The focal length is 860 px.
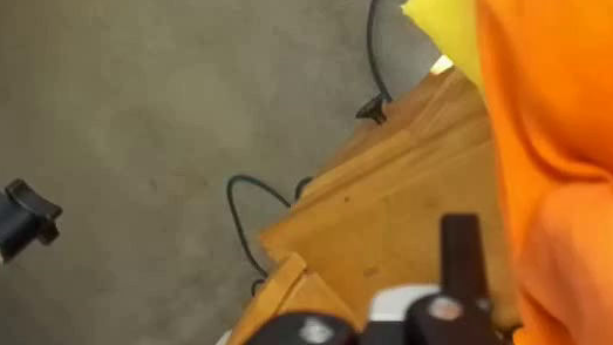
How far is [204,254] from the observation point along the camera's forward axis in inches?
93.46

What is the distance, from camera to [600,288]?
13.9 centimetres

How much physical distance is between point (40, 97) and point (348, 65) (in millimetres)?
1006

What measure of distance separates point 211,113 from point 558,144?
1.839 m

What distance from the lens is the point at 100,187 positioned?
2442mm

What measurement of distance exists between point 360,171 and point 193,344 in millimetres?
2195

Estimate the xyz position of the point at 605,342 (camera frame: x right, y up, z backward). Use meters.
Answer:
(0.050, -0.028, -0.139)

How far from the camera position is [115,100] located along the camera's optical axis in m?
2.142

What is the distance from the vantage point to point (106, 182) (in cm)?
241.7

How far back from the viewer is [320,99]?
1.754m

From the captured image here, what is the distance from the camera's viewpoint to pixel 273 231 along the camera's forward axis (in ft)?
2.437

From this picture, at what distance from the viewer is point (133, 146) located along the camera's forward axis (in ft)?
7.317

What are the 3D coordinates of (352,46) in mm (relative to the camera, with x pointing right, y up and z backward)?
(88, 236, -1613)

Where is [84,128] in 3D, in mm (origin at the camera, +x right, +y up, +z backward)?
(-560, 113, -2303)

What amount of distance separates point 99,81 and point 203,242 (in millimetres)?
506

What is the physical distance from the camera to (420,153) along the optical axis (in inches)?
23.48

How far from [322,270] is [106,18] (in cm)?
139.1
